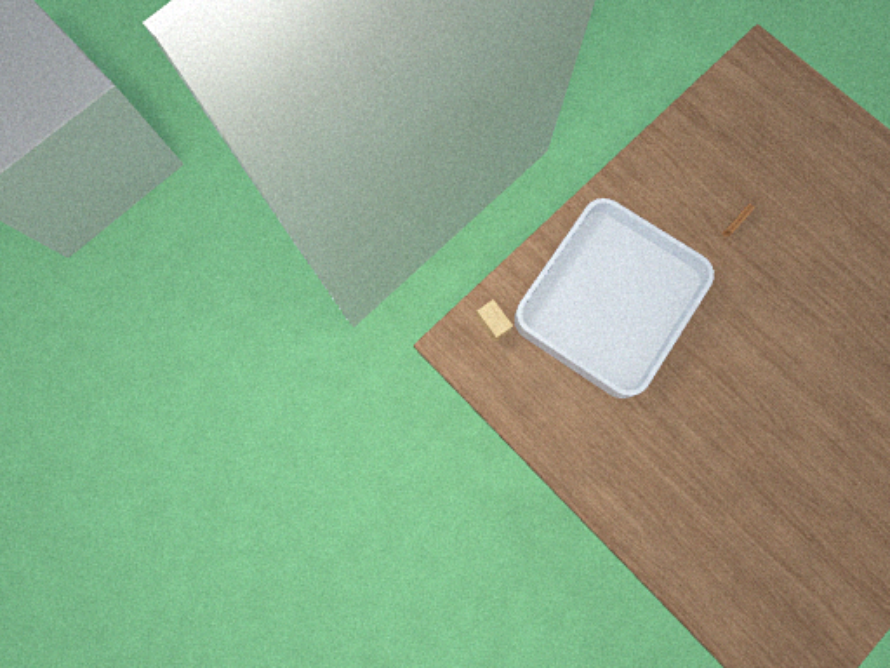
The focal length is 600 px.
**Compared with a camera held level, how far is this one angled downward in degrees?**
about 78 deg

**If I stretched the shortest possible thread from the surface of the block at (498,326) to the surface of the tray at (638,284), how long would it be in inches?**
about 0.4 inches

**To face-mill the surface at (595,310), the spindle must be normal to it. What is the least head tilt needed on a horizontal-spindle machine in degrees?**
about 90 deg

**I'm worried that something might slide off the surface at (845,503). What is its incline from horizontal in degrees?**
about 0 deg

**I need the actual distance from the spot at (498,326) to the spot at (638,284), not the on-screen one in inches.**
about 9.9 inches

